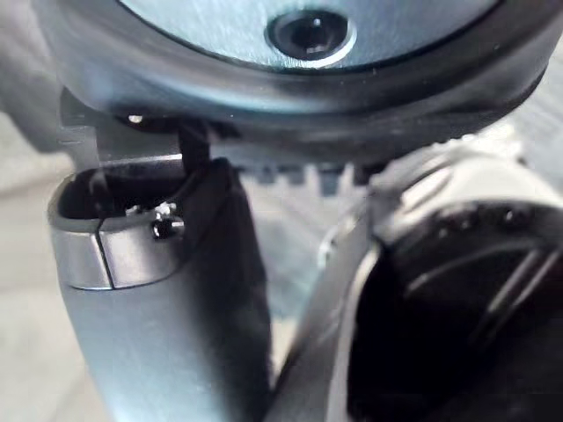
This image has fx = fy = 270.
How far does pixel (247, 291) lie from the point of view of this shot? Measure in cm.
6.4
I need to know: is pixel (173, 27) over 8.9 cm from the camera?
No.
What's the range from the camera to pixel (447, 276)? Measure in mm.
64
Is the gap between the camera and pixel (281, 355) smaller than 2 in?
No.
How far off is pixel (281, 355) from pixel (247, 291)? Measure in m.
0.029
